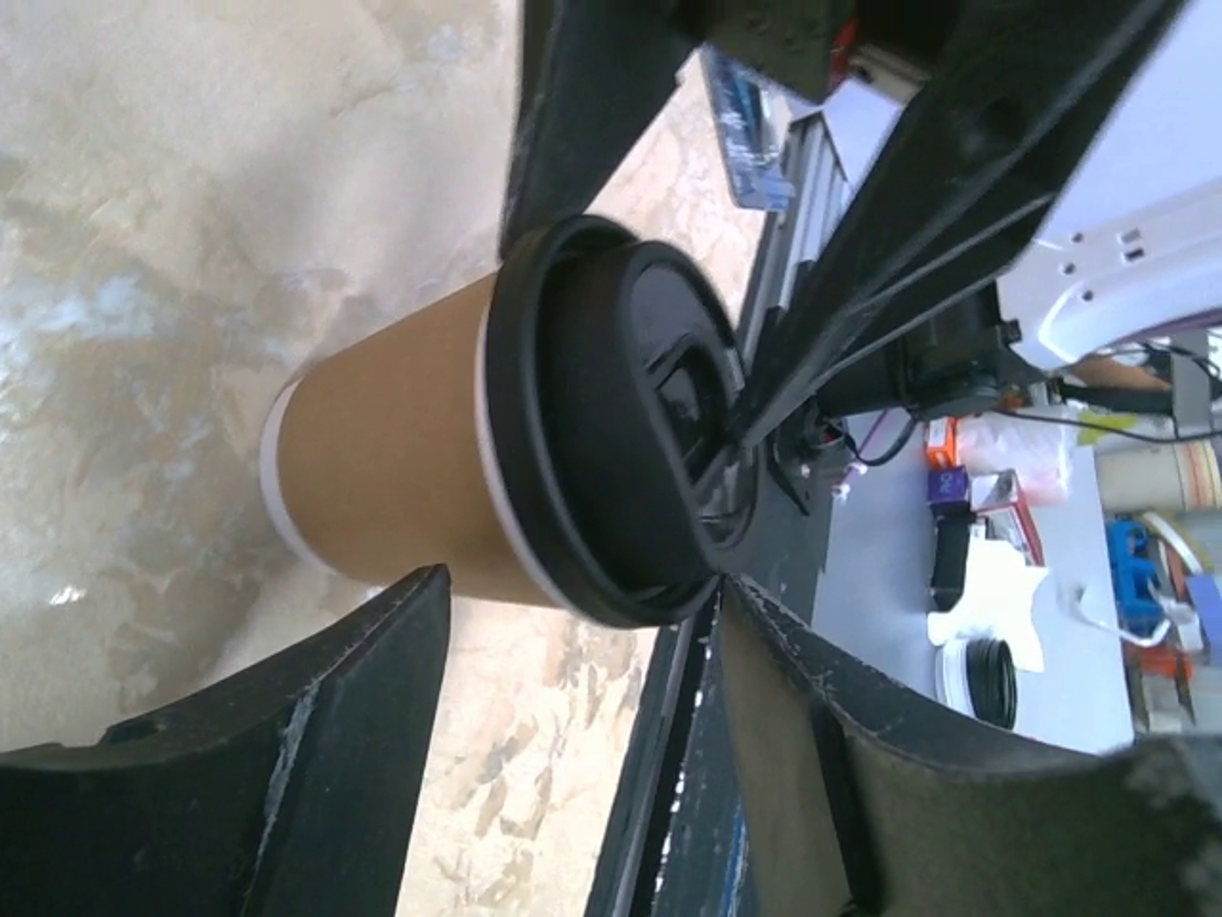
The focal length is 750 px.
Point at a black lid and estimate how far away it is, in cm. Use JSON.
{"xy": [613, 377], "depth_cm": 12.8}
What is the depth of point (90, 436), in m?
0.16
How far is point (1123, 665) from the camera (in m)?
2.23
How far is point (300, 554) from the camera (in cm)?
19.4
